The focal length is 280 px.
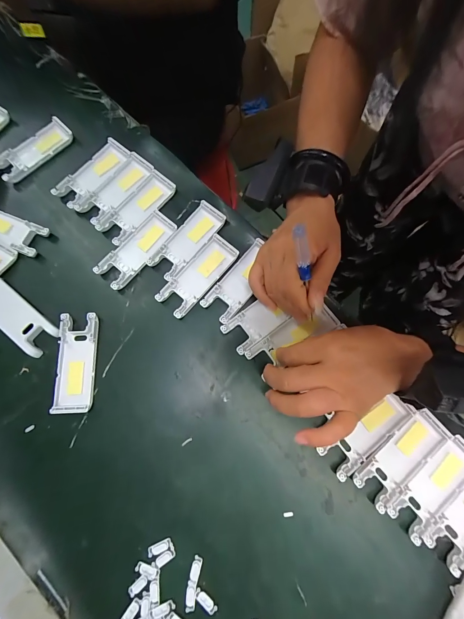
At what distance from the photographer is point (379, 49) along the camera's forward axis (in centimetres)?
27.9

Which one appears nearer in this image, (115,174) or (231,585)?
(231,585)

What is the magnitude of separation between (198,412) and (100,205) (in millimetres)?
281

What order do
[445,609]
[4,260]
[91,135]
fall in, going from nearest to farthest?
[445,609], [4,260], [91,135]

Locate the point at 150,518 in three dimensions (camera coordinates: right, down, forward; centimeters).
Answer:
(-8.0, 20.6, 27.1)

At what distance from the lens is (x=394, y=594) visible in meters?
0.259

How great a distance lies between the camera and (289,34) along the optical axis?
1093 millimetres

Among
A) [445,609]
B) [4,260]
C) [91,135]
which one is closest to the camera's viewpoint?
[445,609]

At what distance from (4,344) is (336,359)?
13.91 inches

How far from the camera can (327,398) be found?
0.224 m

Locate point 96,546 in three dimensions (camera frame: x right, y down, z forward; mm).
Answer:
(-130, 227, 263)

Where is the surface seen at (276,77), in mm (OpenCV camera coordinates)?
(200, -1034, 1227)

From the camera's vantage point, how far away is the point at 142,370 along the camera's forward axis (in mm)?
309

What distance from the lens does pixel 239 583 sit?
0.259m

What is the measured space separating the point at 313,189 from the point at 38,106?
0.406 m

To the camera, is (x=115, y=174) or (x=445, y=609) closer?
(x=445, y=609)

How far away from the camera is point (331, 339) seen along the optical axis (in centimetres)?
23.2

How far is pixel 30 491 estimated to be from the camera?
10.75 inches

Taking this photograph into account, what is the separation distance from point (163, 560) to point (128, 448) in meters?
0.106

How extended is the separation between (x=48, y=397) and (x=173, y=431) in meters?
0.144

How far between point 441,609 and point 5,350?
1.659 ft

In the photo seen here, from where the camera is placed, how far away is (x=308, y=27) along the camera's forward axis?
3.576 feet
